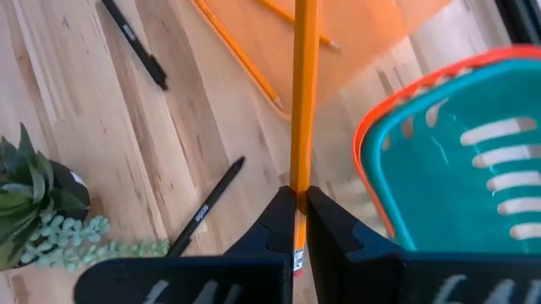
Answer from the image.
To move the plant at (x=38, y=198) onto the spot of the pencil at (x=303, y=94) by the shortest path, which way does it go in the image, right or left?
right
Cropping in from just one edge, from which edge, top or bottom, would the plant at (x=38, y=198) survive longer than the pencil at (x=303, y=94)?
top
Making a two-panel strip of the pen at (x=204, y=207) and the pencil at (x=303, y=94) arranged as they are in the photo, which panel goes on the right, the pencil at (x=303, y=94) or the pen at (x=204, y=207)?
the pencil
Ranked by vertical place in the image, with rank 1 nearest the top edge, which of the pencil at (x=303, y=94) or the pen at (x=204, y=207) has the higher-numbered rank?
the pen
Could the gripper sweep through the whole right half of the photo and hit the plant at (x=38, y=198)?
no
